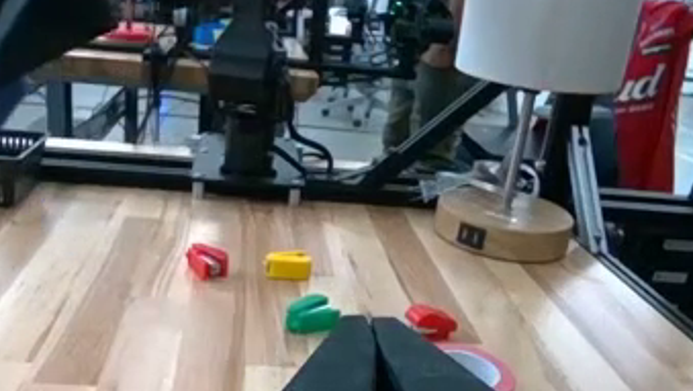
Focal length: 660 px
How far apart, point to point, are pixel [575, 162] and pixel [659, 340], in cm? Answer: 22.0 cm
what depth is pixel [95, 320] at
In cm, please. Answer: 45.8 cm
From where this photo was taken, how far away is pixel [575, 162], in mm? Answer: 692 mm
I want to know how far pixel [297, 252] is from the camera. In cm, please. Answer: 57.7 cm
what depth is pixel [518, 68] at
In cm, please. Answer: 59.7 cm
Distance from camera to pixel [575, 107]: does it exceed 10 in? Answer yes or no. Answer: Yes
